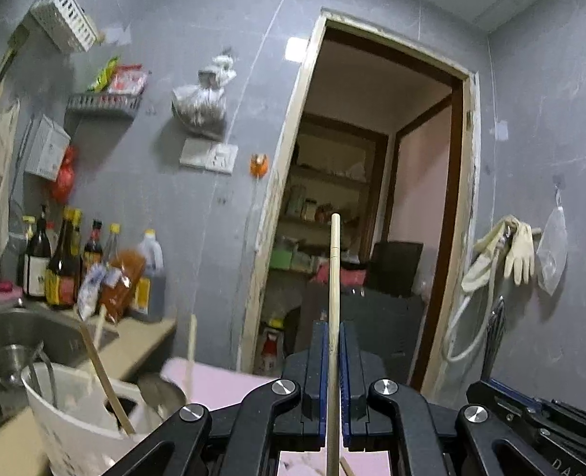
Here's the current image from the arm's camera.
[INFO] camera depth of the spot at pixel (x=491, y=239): 85.3 centimetres.
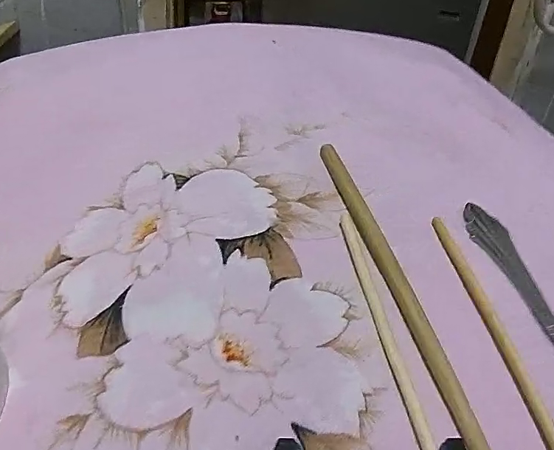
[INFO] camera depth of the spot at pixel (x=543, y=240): 19.7 centimetres.
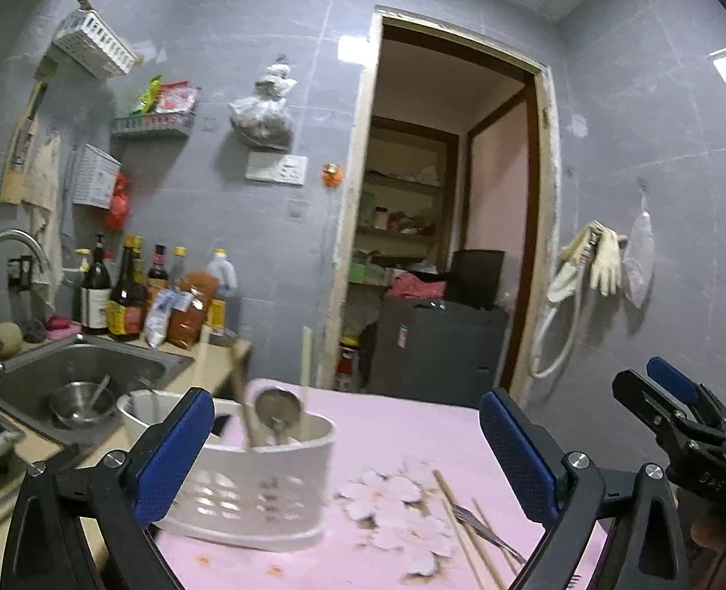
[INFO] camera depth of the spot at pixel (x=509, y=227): 151.4 centimetres.
